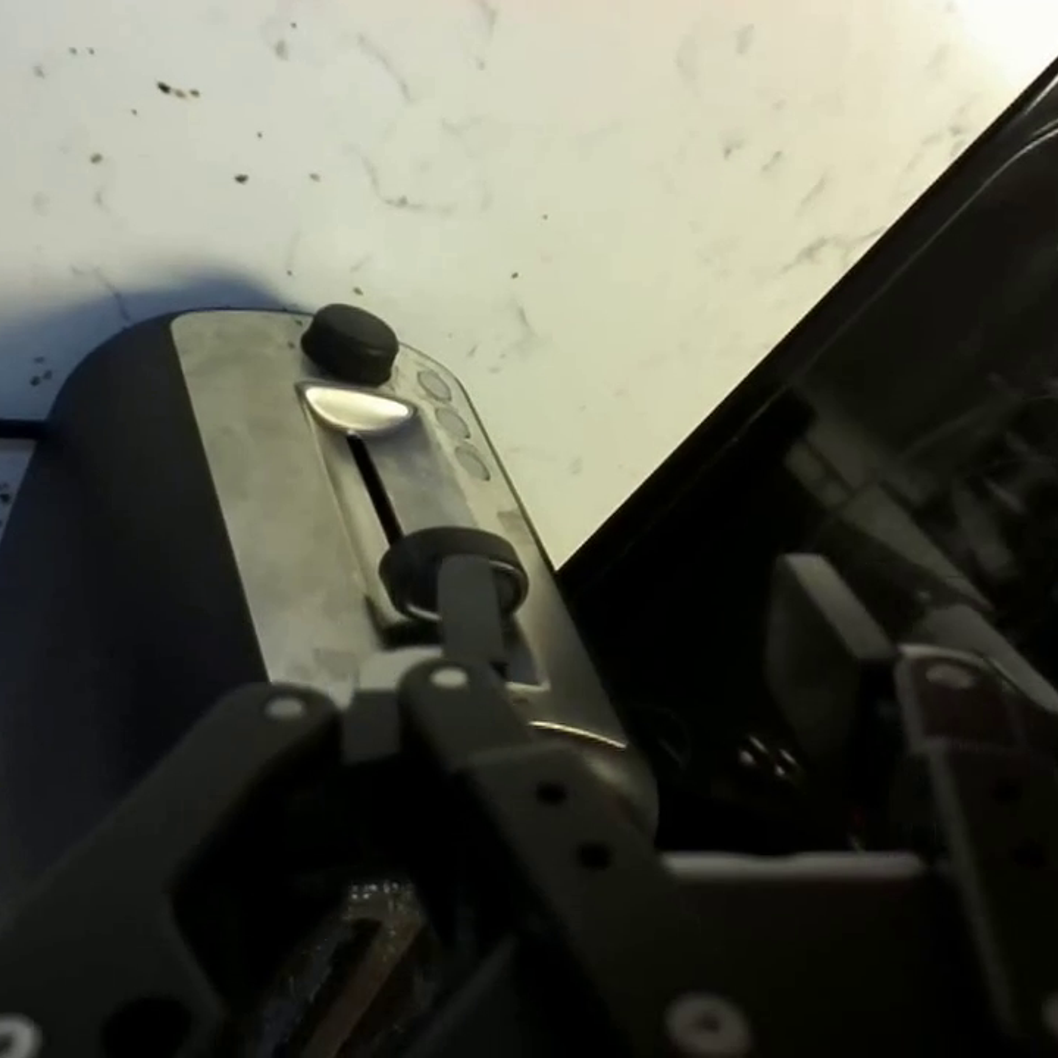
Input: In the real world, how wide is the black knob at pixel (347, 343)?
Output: approx. 2.7 cm
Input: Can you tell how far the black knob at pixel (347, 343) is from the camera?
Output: approx. 31.6 cm
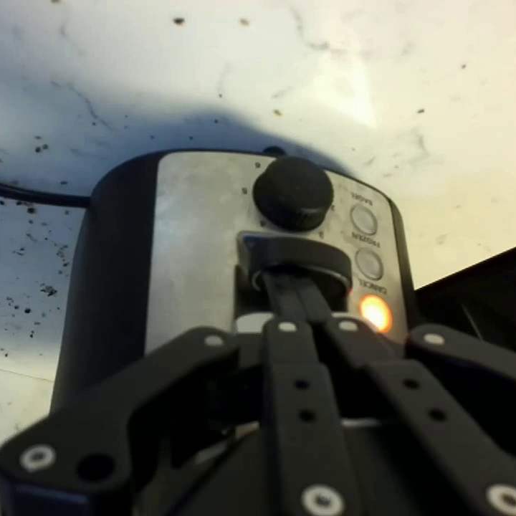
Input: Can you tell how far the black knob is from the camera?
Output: approx. 20.0 cm
